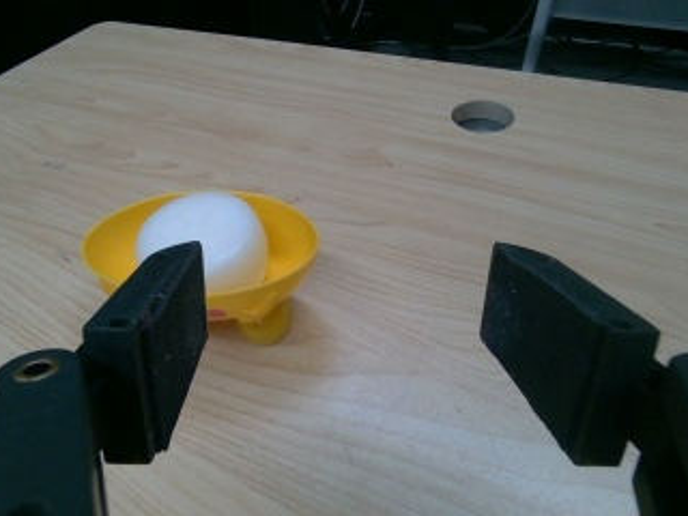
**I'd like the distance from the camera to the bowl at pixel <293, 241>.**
0.249 metres

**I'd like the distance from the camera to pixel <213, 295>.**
0.209 metres

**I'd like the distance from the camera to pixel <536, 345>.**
0.087 metres

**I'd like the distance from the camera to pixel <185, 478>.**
0.209 metres

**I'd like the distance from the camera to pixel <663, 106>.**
0.393 metres

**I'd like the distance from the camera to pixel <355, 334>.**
0.258 metres

